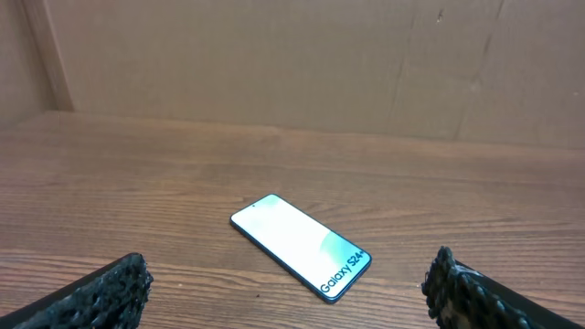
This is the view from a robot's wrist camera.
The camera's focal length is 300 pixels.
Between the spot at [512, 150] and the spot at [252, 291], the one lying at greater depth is the spot at [512, 150].
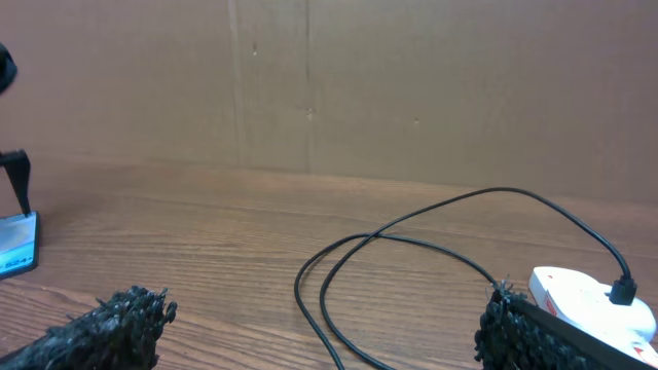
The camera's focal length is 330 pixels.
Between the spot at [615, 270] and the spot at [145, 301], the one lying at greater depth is the spot at [615, 270].
